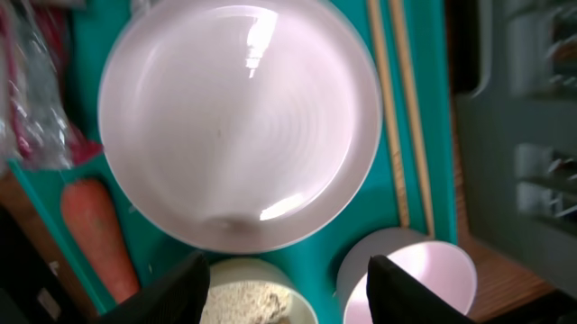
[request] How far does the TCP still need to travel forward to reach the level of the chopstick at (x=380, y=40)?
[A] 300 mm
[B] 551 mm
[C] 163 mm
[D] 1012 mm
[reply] [C] 163 mm
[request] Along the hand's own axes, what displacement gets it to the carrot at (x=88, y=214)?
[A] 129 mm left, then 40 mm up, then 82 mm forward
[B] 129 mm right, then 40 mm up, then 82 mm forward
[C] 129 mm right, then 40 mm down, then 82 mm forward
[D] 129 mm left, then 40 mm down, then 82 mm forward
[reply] [D] 129 mm left, then 40 mm down, then 82 mm forward
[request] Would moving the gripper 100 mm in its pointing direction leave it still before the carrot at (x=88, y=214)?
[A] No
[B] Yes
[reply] [A] No
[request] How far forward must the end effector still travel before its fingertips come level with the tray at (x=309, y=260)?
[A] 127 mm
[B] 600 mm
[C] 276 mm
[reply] [A] 127 mm
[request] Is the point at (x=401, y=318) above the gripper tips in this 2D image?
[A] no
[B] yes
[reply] [A] no
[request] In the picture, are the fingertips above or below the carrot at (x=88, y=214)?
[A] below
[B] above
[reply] [A] below
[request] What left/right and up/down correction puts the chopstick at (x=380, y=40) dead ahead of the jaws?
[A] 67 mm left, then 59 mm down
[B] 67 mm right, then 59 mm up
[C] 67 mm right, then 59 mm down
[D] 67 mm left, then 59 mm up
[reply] [B] 67 mm right, then 59 mm up
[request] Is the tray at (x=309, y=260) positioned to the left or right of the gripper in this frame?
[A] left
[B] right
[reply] [B] right
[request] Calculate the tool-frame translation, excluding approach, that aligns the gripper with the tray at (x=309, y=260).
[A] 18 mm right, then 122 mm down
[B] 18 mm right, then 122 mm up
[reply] [A] 18 mm right, then 122 mm down
